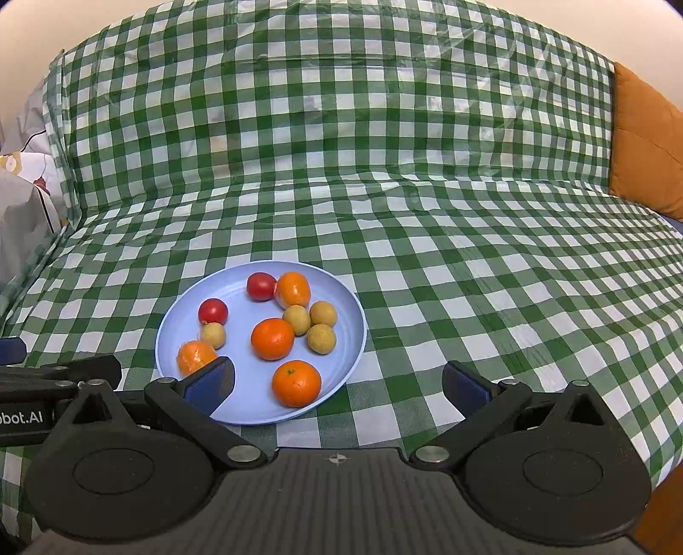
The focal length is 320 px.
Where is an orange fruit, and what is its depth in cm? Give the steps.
Pixel: (295, 384)
Opposite edges: (277, 369), (315, 398)
Span in the image = √((315 - 277)² + (398 - 369)²) = 48 px
Real span ≈ 3.7 cm
Distance from the camera = focal length · real span / span in the image = 320 · 3.7 / 48 = 24.7 cm
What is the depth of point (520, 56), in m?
0.508
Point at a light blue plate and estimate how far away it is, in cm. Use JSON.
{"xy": [252, 403], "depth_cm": 24.8}
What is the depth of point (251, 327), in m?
0.315
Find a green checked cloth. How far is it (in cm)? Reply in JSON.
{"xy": [423, 151], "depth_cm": 60.5}
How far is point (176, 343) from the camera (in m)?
0.286
